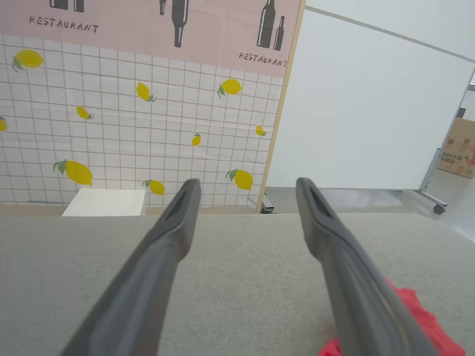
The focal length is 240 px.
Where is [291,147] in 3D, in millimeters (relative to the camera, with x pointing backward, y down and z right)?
(-1148, -148, 259)

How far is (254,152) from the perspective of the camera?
0.92 meters

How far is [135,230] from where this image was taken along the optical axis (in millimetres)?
374

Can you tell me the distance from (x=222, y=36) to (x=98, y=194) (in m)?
0.67

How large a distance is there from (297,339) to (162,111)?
28.47 inches

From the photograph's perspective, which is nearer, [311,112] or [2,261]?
[2,261]

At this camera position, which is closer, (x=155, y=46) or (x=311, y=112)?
(x=155, y=46)

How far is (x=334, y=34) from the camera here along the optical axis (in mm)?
962

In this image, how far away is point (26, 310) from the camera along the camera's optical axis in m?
0.23

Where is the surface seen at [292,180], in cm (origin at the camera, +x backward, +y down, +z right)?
(-123.6, 0.9, 28.0)

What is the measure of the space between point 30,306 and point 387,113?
144.0cm

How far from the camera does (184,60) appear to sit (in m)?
0.73

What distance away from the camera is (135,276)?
0.06 metres

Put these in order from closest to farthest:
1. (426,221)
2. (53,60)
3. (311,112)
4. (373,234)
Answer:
(373,234)
(426,221)
(53,60)
(311,112)

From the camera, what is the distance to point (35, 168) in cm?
76.6

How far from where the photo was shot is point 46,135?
0.73 meters

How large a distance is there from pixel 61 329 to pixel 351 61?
4.058 feet
